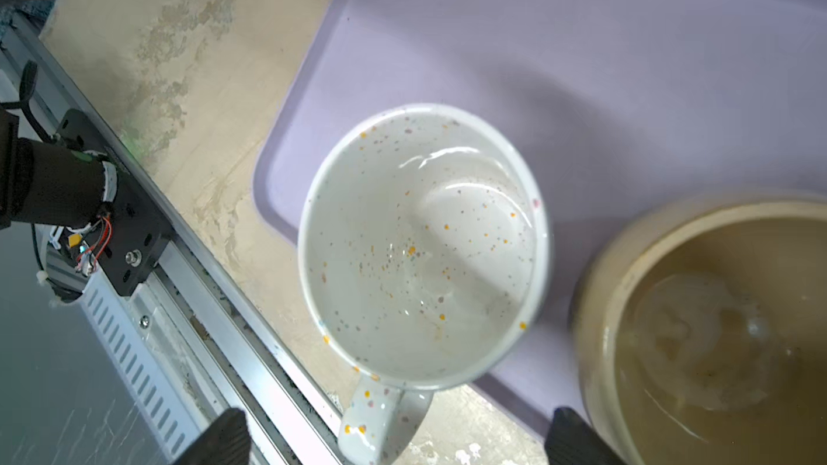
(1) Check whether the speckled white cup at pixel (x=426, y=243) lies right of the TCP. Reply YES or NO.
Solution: YES
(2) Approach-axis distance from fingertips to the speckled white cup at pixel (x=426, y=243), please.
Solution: 131 mm
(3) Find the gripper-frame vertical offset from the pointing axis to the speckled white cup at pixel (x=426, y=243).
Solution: down 29 mm
